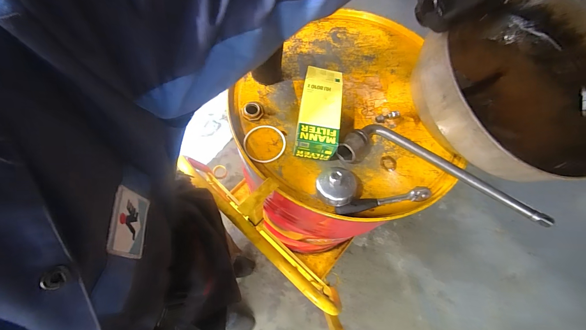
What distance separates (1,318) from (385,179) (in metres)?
0.539

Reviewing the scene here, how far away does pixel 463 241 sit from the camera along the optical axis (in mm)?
1444

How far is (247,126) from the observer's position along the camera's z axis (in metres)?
0.562

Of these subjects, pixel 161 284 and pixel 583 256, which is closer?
pixel 161 284

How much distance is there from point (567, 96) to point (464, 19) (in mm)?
386

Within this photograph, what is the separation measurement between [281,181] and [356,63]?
0.374 m

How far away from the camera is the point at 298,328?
4.047 feet

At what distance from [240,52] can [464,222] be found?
163.6 centimetres

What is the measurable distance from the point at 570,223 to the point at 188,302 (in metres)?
1.965

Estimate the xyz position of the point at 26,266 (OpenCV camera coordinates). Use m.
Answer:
(-0.147, 0.056, 0.143)

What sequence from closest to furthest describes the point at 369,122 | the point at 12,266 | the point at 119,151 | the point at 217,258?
the point at 12,266, the point at 119,151, the point at 217,258, the point at 369,122

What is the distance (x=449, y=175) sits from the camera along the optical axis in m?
0.549

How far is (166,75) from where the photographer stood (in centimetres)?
25.3

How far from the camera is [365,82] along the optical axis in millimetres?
639

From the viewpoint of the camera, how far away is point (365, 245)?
1388 mm

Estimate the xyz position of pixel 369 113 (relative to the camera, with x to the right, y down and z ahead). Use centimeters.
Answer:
(17.9, -12.0, 60.7)

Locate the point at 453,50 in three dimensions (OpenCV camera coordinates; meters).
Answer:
(0.390, -0.277, 0.629)

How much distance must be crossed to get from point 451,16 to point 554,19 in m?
0.374

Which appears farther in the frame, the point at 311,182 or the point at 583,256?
the point at 583,256

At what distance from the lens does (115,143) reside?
0.731 ft

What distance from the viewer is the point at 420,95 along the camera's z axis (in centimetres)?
52.6

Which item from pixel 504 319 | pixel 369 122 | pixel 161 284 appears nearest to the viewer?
pixel 161 284

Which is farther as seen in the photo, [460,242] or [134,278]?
[460,242]
